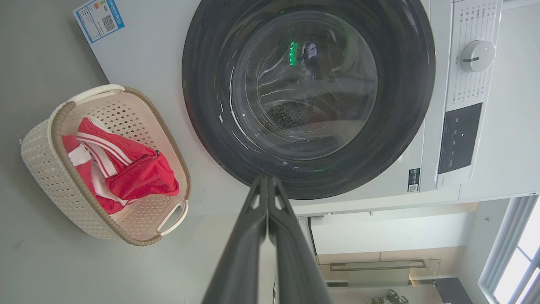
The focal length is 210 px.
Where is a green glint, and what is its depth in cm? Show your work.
Position in the image: (293, 43)
Edge pixels: (292, 65), (293, 42)
Apparent size = √((293 − 292)² + (65 − 42)²) = 23 px
Physical size ≈ 4.3 cm
Distance = focal length × physical size ÷ apparent size = 210 × 4.3 ÷ 23 = 39.3 cm
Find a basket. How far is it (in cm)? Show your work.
Position in the image: (117, 104)
Edge pixels: (60, 209), (168, 129)
Apparent size = √((168 − 60)² + (209 − 129)²) = 134 px
Physical size ≈ 23.6 cm
Distance = focal length × physical size ÷ apparent size = 210 × 23.6 ÷ 134 = 37.0 cm
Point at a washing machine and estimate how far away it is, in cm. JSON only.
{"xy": [321, 93], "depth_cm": 43.5}
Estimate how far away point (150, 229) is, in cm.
42.4
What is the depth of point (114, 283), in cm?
42.9
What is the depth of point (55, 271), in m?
0.335
